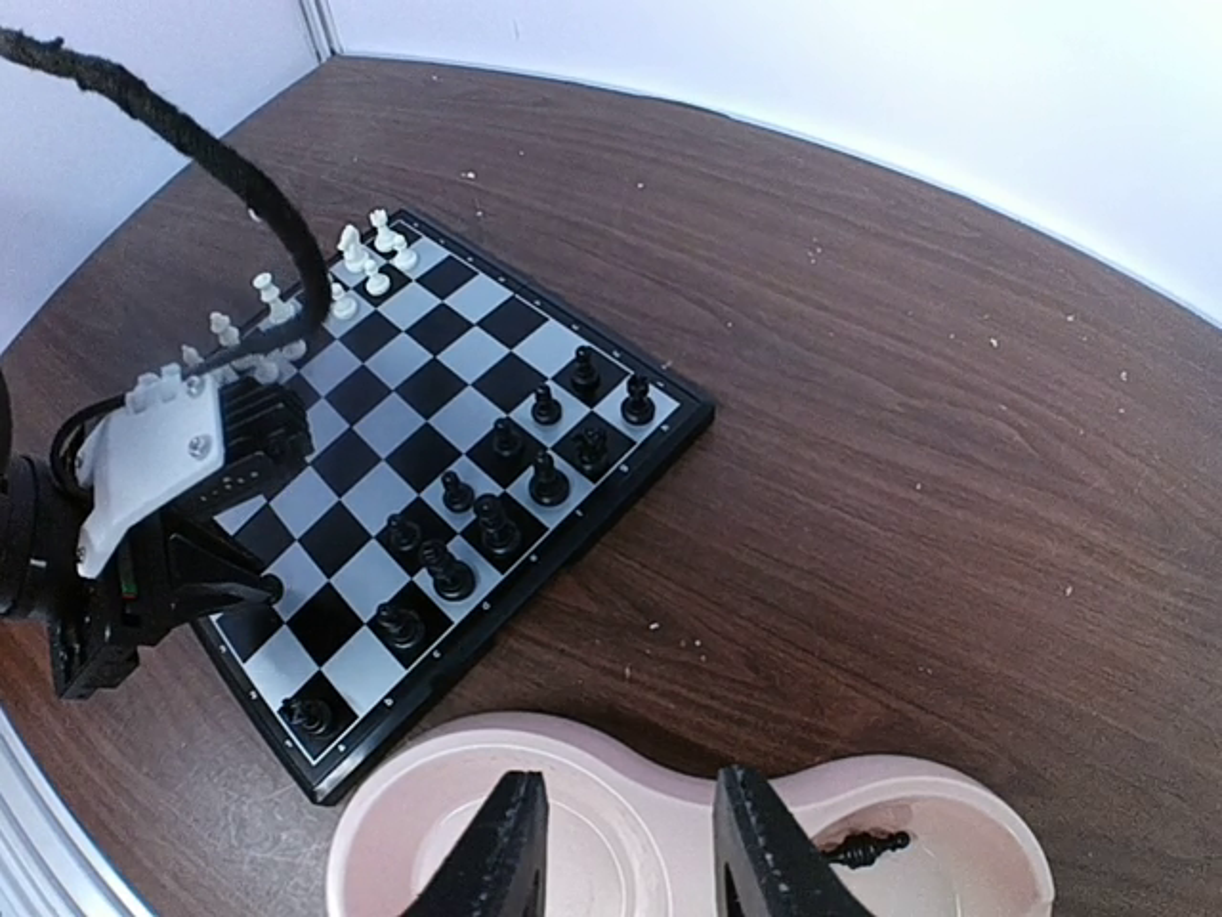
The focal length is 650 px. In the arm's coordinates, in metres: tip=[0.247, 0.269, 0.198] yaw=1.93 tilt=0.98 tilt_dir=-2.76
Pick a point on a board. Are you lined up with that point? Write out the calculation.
Board: pixel (405, 383)
Spot straight below the gripper: (648, 814)
Error right in the picture ≈ -0.131 m
Error up in the picture ≈ 0.221 m
Picture right, in the arm's axes = (cos(yaw), sin(yaw)) = (cos(1.93), sin(1.93)) = (-0.352, 0.936)
Picture up, in the arm's axes = (-sin(yaw), cos(yaw)) = (-0.936, -0.352)
Move = error right · picture right + error up · picture up = -0.131 · (-0.352, 0.936) + 0.221 · (-0.936, -0.352) = (-0.161, -0.200) m
New position = tip + move = (0.247, 0.269) + (-0.161, -0.200) = (0.086, 0.069) m
Distance to move = √((-0.161)² + (-0.200)²) = 0.257 m
Lined up (within 0.02 m)? 0.257 ≥ 0.02, so no
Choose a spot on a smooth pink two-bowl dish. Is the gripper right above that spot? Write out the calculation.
Smooth pink two-bowl dish: pixel (631, 826)
Spot straight below the gripper: (648, 814)
Error right in the picture ≈ -0.007 m
Error up in the picture ≈ -0.004 m
Picture right, in the arm's axes = (cos(yaw), sin(yaw)) = (cos(1.93), sin(1.93)) = (-0.352, 0.936)
Picture up, in the arm's axes = (-sin(yaw), cos(yaw)) = (-0.936, -0.352)
Move = error right · picture right + error up · picture up = -0.007 · (-0.352, 0.936) + (-0.004) · (-0.936, -0.352) = (0.006, -0.005) m
New position = tip + move = (0.247, 0.269) + (0.006, -0.005) = (0.253, 0.264) m
Distance to move = √(0.006² + (-0.005)²) = 0.008 m
Lined up (within 0.02 m)? 0.008 < 0.02, so yes
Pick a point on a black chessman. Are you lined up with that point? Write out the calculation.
Black chessman: pixel (451, 574)
Spot straight below the gripper: (648, 814)
Error right in the picture ≈ -0.082 m
Error up in the picture ≈ 0.098 m
Picture right, in the arm's axes = (cos(yaw), sin(yaw)) = (cos(1.93), sin(1.93)) = (-0.352, 0.936)
Picture up, in the arm's axes = (-sin(yaw), cos(yaw)) = (-0.936, -0.352)
Move = error right · picture right + error up · picture up = -0.082 · (-0.352, 0.936) + 0.098 · (-0.936, -0.352) = (-0.063, -0.111) m
New position = tip + move = (0.247, 0.269) + (-0.063, -0.111) = (0.184, 0.158) m
Distance to move = √((-0.063)² + (-0.111)²) = 0.128 m
Lined up (within 0.02 m)? 0.128 ≥ 0.02, so no
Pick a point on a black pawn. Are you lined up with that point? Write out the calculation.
Black pawn: pixel (638, 409)
Spot straight below the gripper: (648, 814)
Error right in the picture ≈ -0.001 m
Error up in the picture ≈ 0.195 m
Picture right, in the arm's axes = (cos(yaw), sin(yaw)) = (cos(1.93), sin(1.93)) = (-0.352, 0.936)
Picture up, in the arm's axes = (-sin(yaw), cos(yaw)) = (-0.936, -0.352)
Move = error right · picture right + error up · picture up = -0.001 · (-0.352, 0.936) + 0.195 · (-0.936, -0.352) = (-0.182, -0.070) m
New position = tip + move = (0.247, 0.269) + (-0.182, -0.070) = (0.065, 0.199) m
Distance to move = √((-0.182)² + (-0.070)²) = 0.195 m
Lined up (within 0.02 m)? 0.195 ≥ 0.02, so no
